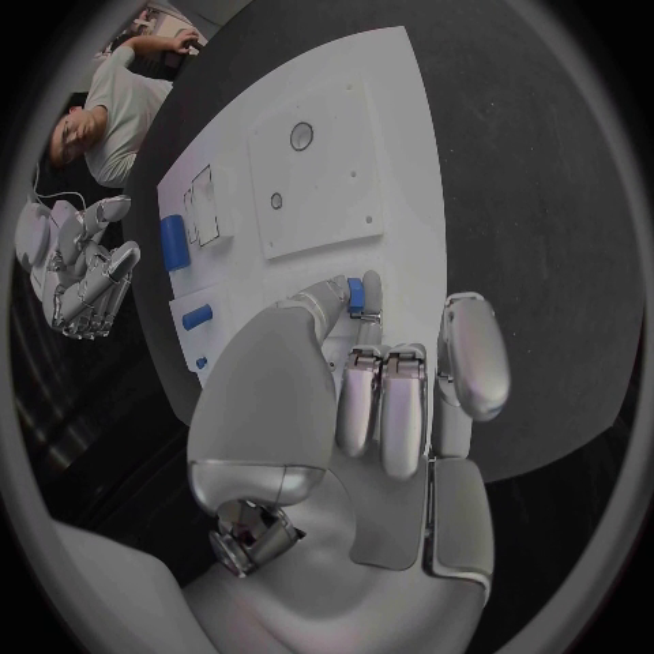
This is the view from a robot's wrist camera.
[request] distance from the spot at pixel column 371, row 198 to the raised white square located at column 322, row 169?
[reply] roughly 0.043m
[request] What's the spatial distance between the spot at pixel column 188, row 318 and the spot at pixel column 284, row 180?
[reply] roughly 0.157m
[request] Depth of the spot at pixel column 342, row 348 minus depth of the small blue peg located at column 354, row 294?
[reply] roughly 0.036m
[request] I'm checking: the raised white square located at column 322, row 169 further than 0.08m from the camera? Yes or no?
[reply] yes
